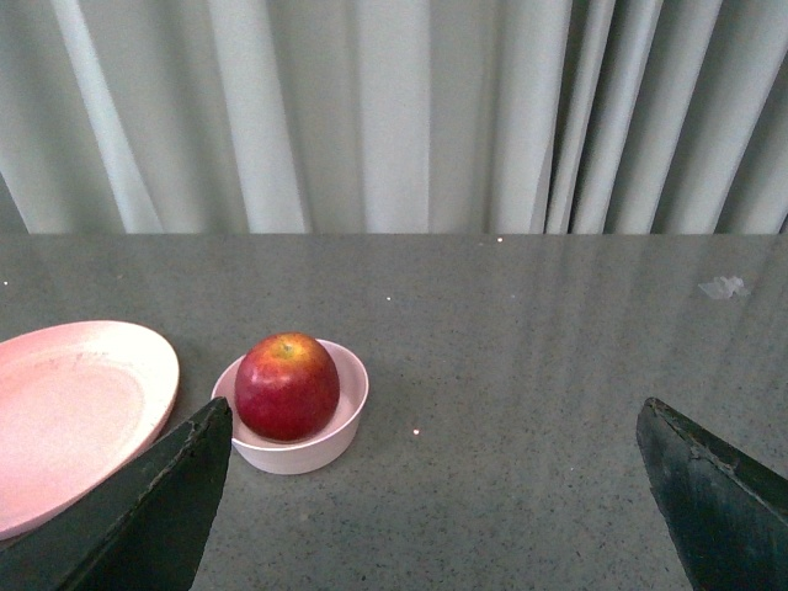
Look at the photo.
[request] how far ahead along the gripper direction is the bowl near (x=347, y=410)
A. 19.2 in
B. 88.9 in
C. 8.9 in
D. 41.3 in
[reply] C.
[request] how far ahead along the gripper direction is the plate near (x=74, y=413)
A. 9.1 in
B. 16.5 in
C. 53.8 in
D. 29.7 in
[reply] A.
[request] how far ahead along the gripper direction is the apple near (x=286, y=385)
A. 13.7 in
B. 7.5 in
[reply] B.
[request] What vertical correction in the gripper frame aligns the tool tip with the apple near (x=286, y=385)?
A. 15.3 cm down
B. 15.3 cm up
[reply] A.
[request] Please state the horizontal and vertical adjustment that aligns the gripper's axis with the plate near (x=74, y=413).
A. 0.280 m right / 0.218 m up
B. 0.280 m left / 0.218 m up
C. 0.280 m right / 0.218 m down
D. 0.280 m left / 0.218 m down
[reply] D.
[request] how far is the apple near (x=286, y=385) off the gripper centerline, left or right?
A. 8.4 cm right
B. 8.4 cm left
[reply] B.
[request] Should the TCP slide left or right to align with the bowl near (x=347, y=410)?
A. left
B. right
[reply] A.
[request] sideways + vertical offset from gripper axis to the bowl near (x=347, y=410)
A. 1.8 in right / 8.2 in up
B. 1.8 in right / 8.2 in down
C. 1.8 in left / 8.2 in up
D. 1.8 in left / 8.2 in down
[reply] D.
